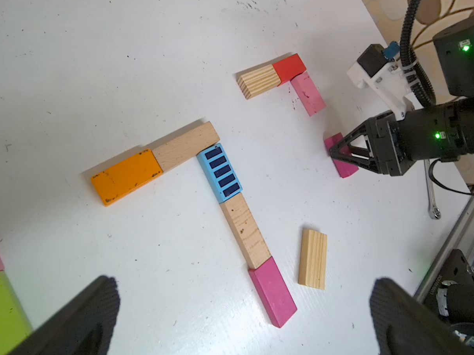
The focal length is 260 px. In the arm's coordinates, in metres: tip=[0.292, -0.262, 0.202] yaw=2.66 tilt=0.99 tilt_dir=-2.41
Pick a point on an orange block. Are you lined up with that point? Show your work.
Orange block: pixel (138, 169)
Where the gripper would land if it went straight down: (155, 278)
Gap right in the image ≈ -0.031 m
Gap up in the image ≈ 0.089 m
Image right, in the arm's axes = (cos(yaw), sin(yaw)) = (cos(2.66), sin(2.66)) = (-0.886, 0.463)
Image up, in the arm's axes = (-sin(yaw), cos(yaw)) = (-0.463, -0.886)
Move = gap right × image right + gap up × image up = -0.031 × (-0.886, 0.463) + 0.089 × (-0.463, -0.886) = (-0.014, -0.093) m
Goal = tip + move = (0.292, -0.262) + (-0.014, -0.093) = (0.278, -0.355) m
Length of the move = √((-0.014)² + (-0.093)²) = 0.094 m
Lined up (within 0.02 m)? 0.094 ≥ 0.02, so no
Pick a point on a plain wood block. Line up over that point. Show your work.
Plain wood block: pixel (183, 148)
Where the gripper would land if it went straight down: (155, 278)
Gap right in the image ≈ 0.010 m
Gap up in the image ≈ 0.118 m
Image right, in the arm's axes = (cos(yaw), sin(yaw)) = (cos(2.66), sin(2.66)) = (-0.886, 0.463)
Image up, in the arm's axes = (-sin(yaw), cos(yaw)) = (-0.463, -0.886)
Move = gap right × image right + gap up × image up = 0.010 × (-0.886, 0.463) + 0.118 × (-0.463, -0.886) = (-0.063, -0.100) m
Goal = tip + move = (0.292, -0.262) + (-0.063, -0.100) = (0.229, -0.362) m
Length of the move = √((-0.063)² + (-0.100)²) = 0.118 m
Lined up before the move (within 0.02 m)? 0.118 ≥ 0.02, so no
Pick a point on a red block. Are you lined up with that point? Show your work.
Red block: pixel (290, 66)
Where the gripper would land if it went straight down: (155, 278)
Gap right in the image ≈ 0.157 m
Gap up in the image ≈ 0.267 m
Image right, in the arm's axes = (cos(yaw), sin(yaw)) = (cos(2.66), sin(2.66)) = (-0.886, 0.463)
Image up, in the arm's axes = (-sin(yaw), cos(yaw)) = (-0.463, -0.886)
Move = gap right × image right + gap up × image up = 0.157 × (-0.886, 0.463) + 0.267 × (-0.463, -0.886) = (-0.263, -0.164) m
Goal = tip + move = (0.292, -0.262) + (-0.263, -0.164) = (0.029, -0.426) m
Length of the move = √((-0.263)² + (-0.164)²) = 0.310 m
Lined up (within 0.02 m)? 0.310 ≥ 0.02, so no
